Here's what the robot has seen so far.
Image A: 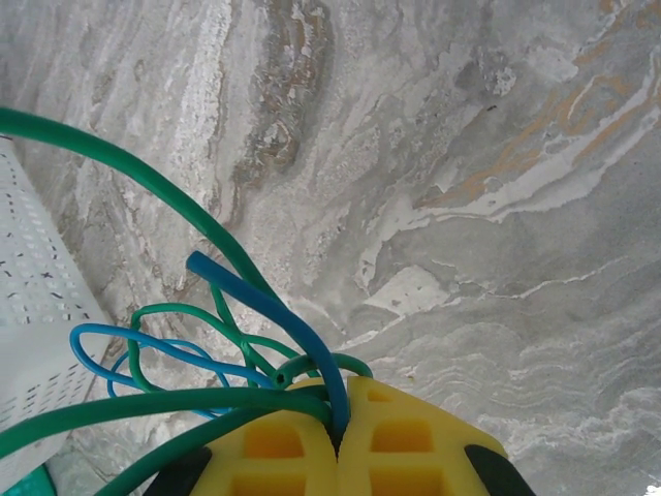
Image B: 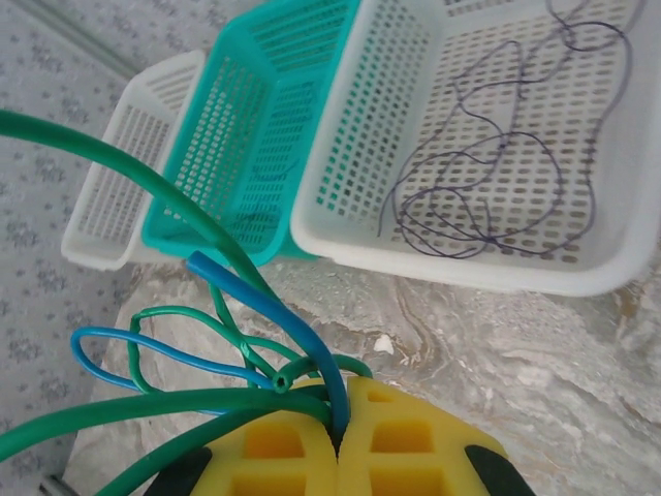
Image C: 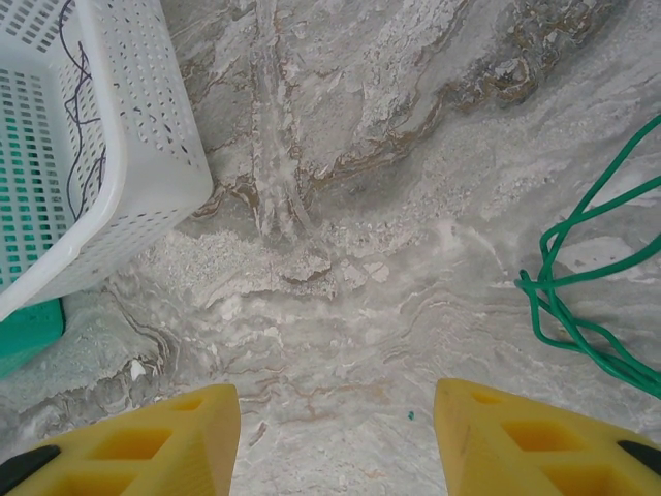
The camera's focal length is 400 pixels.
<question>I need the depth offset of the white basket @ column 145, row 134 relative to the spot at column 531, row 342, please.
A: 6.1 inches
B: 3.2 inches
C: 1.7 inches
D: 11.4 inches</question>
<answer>C</answer>
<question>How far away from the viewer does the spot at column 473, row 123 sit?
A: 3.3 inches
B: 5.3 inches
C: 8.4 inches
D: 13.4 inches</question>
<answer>C</answer>
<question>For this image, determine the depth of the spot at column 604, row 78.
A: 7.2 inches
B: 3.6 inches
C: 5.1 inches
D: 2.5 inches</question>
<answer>A</answer>
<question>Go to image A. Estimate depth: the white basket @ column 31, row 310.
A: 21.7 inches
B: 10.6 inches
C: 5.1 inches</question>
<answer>B</answer>
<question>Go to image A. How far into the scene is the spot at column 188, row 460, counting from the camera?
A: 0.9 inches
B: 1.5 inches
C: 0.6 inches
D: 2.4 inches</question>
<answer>D</answer>
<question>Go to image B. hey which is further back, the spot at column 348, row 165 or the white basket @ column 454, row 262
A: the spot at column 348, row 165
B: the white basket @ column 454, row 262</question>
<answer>A</answer>
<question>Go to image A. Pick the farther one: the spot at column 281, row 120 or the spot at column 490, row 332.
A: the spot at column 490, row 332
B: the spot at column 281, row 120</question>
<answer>B</answer>
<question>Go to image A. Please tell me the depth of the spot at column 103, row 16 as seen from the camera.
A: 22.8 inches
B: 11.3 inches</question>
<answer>B</answer>
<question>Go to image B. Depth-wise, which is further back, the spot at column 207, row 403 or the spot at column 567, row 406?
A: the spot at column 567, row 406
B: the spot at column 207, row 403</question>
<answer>A</answer>
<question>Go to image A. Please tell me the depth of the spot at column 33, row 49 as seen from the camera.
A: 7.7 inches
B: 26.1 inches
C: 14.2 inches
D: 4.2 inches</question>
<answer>C</answer>
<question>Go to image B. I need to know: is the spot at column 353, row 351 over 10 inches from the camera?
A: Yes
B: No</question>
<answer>A</answer>
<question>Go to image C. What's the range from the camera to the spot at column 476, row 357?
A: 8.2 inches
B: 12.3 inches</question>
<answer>A</answer>
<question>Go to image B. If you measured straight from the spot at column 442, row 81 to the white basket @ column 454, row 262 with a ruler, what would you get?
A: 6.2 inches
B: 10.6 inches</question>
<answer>B</answer>
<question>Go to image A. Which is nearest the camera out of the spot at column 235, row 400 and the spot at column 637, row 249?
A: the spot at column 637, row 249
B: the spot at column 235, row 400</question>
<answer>B</answer>
